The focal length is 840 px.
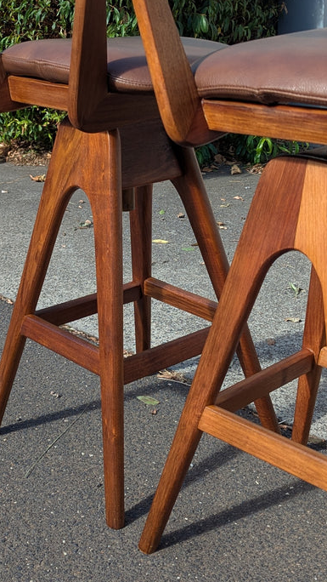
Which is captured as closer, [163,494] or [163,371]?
[163,494]

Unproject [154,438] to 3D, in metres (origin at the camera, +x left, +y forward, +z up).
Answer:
(0.03, 2.43, -0.42)

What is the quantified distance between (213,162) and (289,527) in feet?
11.8

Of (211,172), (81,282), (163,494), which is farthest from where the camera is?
(211,172)

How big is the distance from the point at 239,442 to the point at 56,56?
944mm

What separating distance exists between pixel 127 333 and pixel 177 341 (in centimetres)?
80

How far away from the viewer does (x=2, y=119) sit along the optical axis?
5.46 metres

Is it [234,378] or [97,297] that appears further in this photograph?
[234,378]

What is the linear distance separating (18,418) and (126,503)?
21.1 inches

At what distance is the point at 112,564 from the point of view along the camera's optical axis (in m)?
1.92

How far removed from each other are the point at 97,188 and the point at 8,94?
39cm

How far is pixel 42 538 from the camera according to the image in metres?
2.01

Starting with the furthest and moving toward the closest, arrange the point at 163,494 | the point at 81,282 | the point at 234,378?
the point at 81,282 → the point at 234,378 → the point at 163,494

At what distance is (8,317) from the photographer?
10.5ft

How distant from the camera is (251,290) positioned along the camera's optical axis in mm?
1605

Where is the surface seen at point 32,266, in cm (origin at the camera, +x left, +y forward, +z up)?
(33, 216, 6)

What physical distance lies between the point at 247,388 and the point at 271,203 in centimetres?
47

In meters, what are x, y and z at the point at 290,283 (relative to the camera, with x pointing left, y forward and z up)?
(-0.53, 3.50, 0.03)

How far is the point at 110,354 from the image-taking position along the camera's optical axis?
6.37 ft

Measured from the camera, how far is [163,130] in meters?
2.05

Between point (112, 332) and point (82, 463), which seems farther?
point (82, 463)

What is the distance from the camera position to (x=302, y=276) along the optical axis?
11.8ft

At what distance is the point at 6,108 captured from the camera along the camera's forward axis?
6.91ft
